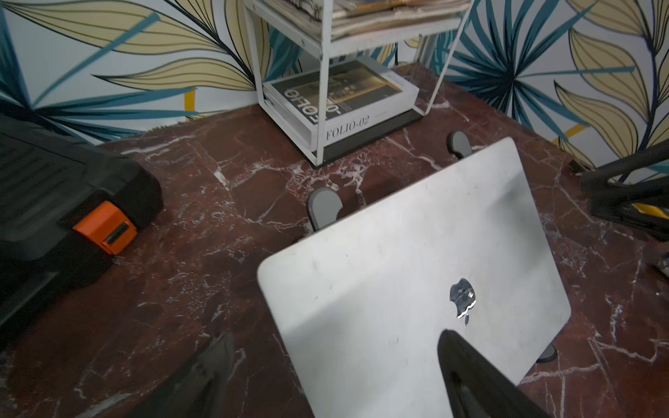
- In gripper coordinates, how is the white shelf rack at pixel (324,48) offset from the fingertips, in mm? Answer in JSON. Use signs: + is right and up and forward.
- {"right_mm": -10, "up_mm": 119, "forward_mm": 241}
